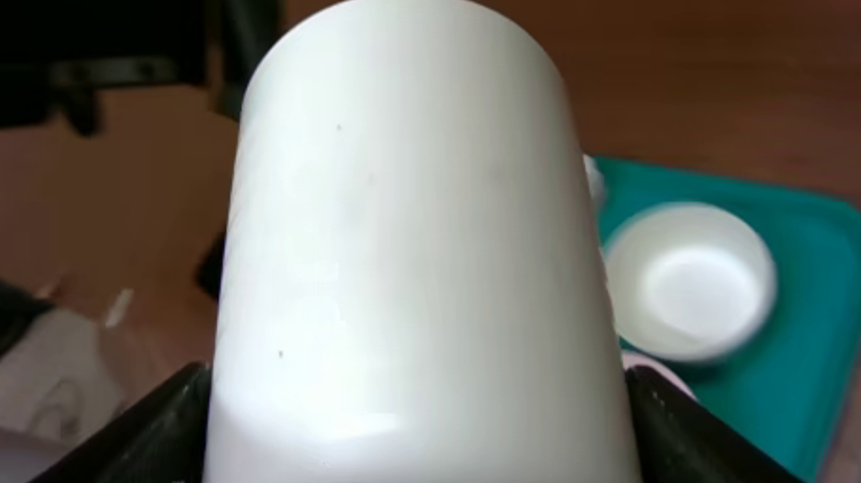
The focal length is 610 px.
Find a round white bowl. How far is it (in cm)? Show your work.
Pixel: (690, 263)
Endpoints: (690, 204), (690, 361)
Apparent span = 361 - 204 = 157 px
True span ≈ 11.7 cm
Depth = focal length × true span / apparent span = 610 × 11.7 / 157 = 45.5 cm
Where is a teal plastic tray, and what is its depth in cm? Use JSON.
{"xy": [773, 389], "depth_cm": 40.7}
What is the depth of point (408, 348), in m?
0.070
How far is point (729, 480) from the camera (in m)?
0.062
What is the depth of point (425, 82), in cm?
9.2
